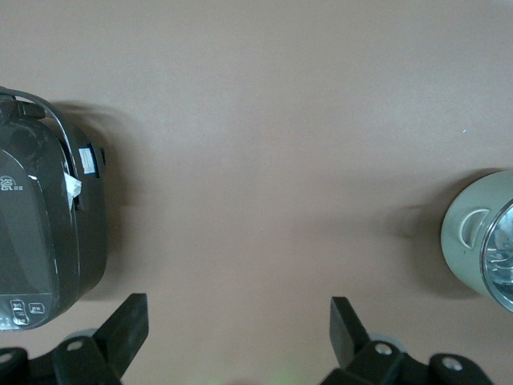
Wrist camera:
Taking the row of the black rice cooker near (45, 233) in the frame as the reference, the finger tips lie below it.
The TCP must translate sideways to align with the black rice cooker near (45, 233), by 31.1 centimetres left.
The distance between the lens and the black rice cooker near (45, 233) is 46.2 centimetres.
